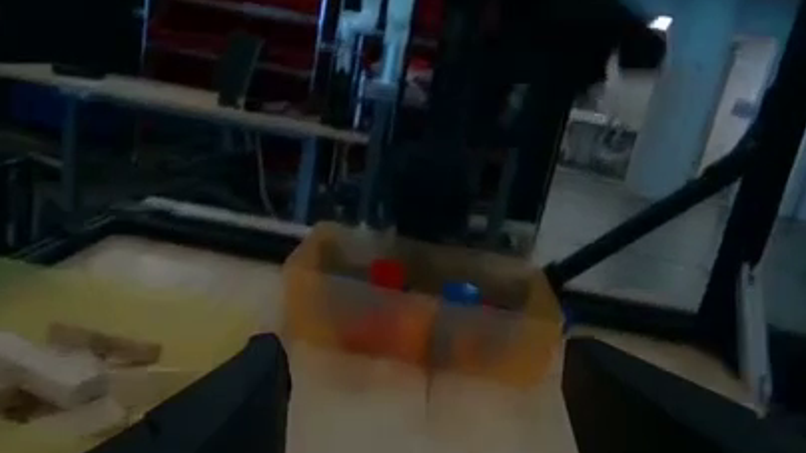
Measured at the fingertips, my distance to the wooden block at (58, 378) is 31.7 cm.
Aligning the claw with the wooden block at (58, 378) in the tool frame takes 18.8 cm to the left and 13.1 cm down.
